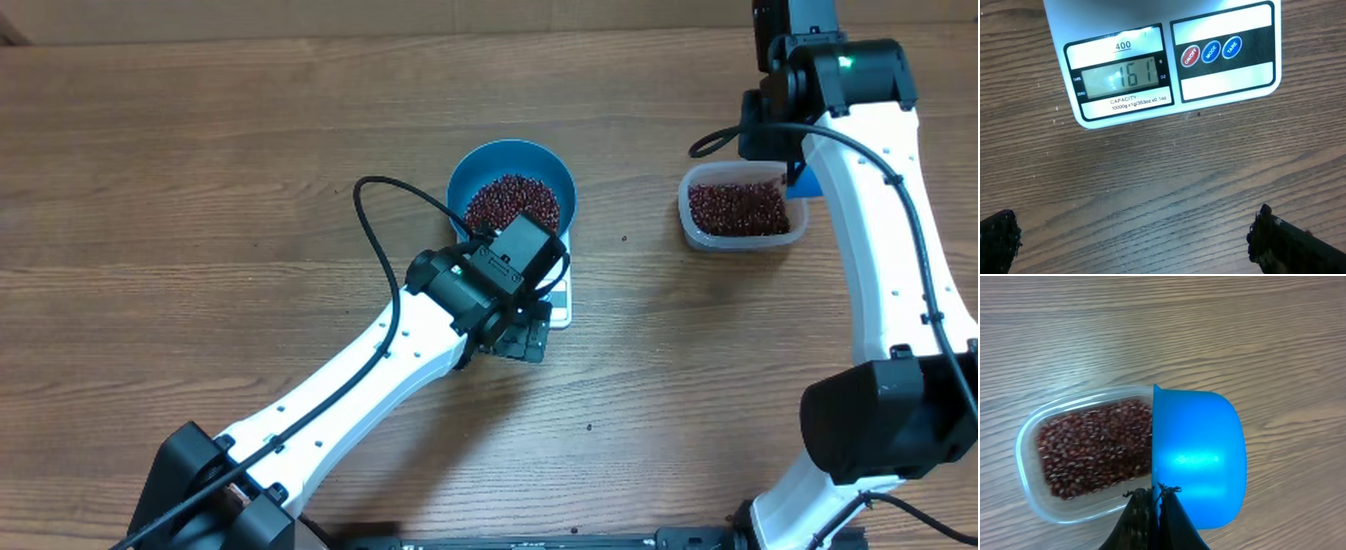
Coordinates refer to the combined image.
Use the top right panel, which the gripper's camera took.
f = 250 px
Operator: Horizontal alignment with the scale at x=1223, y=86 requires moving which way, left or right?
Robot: right
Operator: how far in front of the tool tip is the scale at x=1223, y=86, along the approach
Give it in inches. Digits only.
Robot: 4
